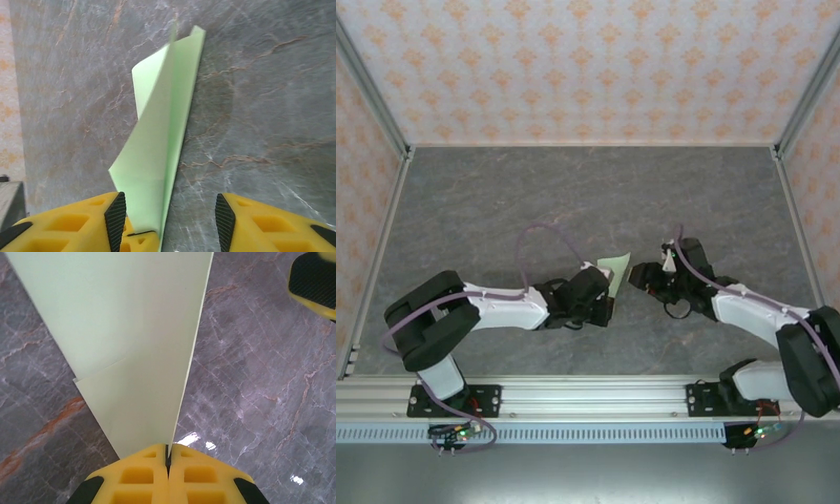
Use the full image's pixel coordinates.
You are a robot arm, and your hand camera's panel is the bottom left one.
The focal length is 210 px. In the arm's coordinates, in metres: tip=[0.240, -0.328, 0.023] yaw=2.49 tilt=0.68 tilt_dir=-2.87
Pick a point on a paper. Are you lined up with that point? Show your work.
Paper: at (131, 330)
Spot straight below the gripper: (158, 448)
Gap right in the picture ~ -0.013 m
Gap up in the picture ~ 0.059 m
Picture right, in the arm's axes = (cos(yaw), sin(yaw)) = (cos(2.49), sin(2.49)) = (-0.795, 0.606)
Picture up, in the arm's axes = (-sin(yaw), cos(yaw)) = (-0.606, -0.795)
Move = gap right * picture right + gap up * picture up = -0.013 * (-0.795, 0.606) + 0.059 * (-0.606, -0.795) = (-0.025, -0.055) m
New position = tip + move = (0.240, -0.328) + (-0.025, -0.055) = (0.215, -0.383) m
Length of the move = sqrt((-0.025)**2 + (-0.055)**2) = 0.060 m
Lined up (within 0.02 m)? 0.060 >= 0.02, so no
